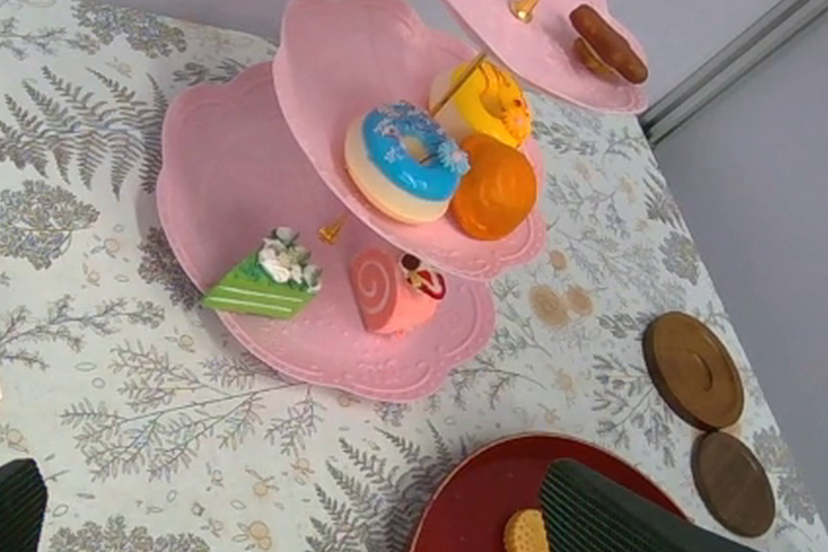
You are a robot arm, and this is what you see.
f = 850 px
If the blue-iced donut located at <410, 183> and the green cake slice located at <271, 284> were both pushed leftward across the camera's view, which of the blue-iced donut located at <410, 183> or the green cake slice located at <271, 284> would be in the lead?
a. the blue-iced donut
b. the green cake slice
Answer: b
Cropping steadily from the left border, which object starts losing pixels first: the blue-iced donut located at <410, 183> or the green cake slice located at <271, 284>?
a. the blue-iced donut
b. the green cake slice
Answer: b
